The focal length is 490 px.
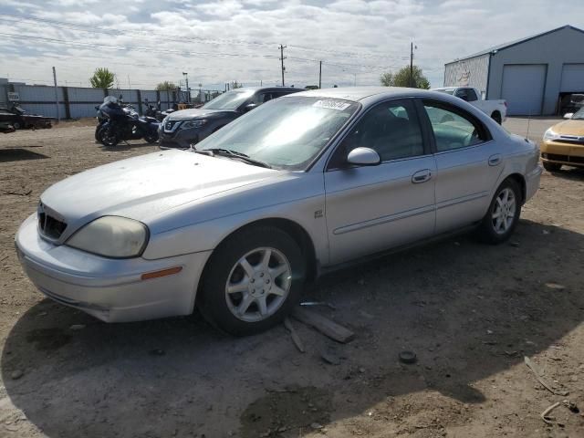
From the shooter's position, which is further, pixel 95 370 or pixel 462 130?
pixel 462 130

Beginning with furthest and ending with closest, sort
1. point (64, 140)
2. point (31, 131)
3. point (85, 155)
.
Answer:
point (31, 131)
point (64, 140)
point (85, 155)

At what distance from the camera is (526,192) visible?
528 cm

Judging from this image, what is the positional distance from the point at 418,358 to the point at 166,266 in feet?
5.31

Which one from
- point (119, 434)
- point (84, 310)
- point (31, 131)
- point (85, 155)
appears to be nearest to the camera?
point (119, 434)

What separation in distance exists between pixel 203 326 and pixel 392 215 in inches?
65.4

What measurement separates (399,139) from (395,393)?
2092 millimetres

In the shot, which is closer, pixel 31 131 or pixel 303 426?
pixel 303 426

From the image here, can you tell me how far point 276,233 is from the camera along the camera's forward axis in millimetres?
3193

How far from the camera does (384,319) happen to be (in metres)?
3.52

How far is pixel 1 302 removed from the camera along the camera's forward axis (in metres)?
3.68

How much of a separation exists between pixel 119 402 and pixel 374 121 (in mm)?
2642

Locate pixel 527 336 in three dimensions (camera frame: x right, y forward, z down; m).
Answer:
(1.59, 3.32, 0.79)

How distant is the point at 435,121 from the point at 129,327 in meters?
3.01

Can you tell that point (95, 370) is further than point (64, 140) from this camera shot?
No

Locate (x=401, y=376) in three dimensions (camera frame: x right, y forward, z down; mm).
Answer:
(636, 2848, 910)

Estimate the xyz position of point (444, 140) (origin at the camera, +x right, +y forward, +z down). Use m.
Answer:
(1.35, 4.34, -0.69)

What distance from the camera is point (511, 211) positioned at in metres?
5.12

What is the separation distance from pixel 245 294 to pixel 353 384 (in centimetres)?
87

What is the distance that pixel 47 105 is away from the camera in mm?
32312

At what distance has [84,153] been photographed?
12.8m

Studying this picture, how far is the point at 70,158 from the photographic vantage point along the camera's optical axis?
11.7 meters

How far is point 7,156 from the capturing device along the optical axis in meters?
12.1
